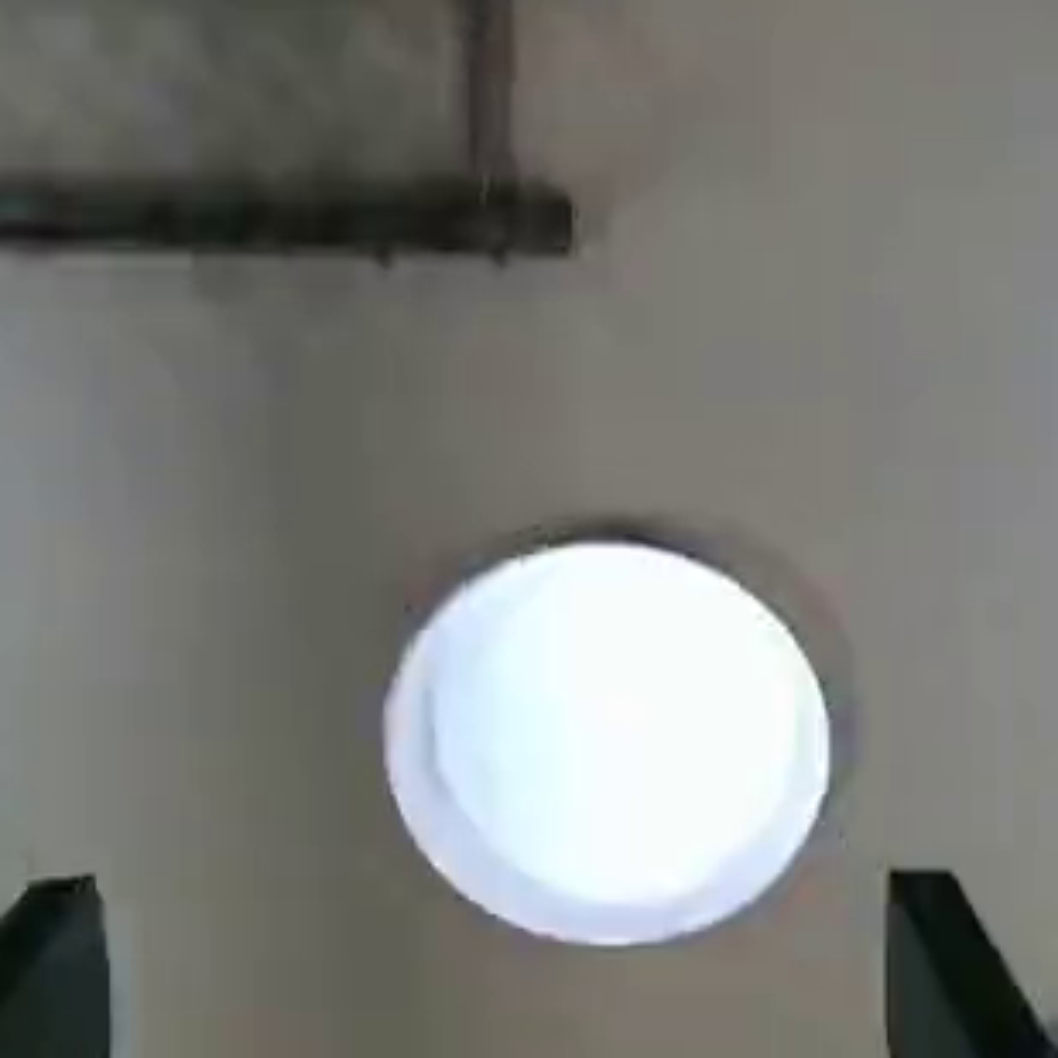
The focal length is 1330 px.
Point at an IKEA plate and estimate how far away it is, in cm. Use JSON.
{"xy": [604, 741], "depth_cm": 57.9}
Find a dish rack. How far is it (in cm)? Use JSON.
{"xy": [148, 80], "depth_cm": 52.5}
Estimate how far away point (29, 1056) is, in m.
0.122
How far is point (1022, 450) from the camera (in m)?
0.541
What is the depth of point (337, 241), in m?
0.523
